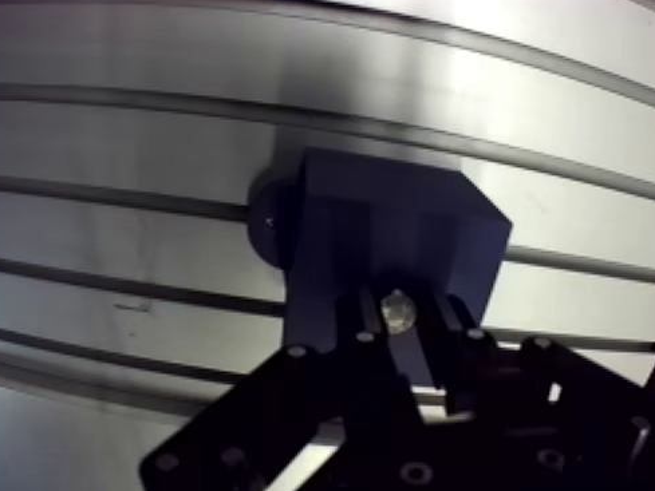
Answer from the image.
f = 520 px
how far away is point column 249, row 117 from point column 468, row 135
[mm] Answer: about 102 millimeters
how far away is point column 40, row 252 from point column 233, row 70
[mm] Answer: about 144 millimeters
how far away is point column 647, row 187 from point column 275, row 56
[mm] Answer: about 216 millimeters
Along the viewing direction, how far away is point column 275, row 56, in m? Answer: about 0.216 meters
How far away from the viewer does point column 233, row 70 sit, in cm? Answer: about 21.7 centimeters
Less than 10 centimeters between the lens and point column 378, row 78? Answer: no
